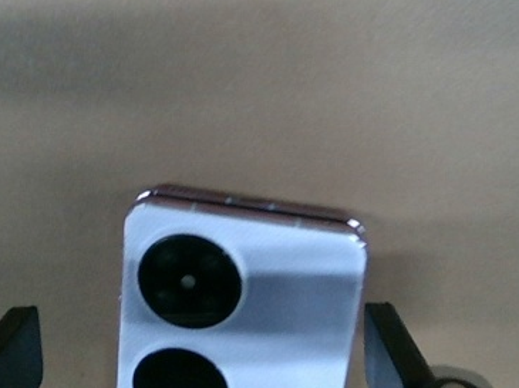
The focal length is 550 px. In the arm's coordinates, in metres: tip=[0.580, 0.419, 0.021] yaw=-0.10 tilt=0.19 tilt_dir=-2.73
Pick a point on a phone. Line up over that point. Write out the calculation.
Phone: at (239, 333)
Going straight down, the gripper lands at: (205, 308)
Offset right in the picture ≈ 0.010 m
Offset up in the picture ≈ -0.009 m
Picture right, in the arm's axes = (cos(yaw), sin(yaw)) = (cos(-0.10), sin(-0.10)) = (0.995, -0.100)
Picture up, in the arm's axes = (-sin(yaw), cos(yaw)) = (0.100, 0.995)
Move = offset right × picture right + offset up × picture up = 0.010 × (0.995, -0.100) + (-0.009) × (0.100, 0.995) = (0.009, -0.010) m
Target = tip + move = (0.580, 0.419) + (0.009, -0.010) = (0.589, 0.409) m
Length of the move = √(0.009² + (-0.010)²) = 0.013 m
Lined up before the move (within 0.02 m)? 0.013 < 0.02, so yes
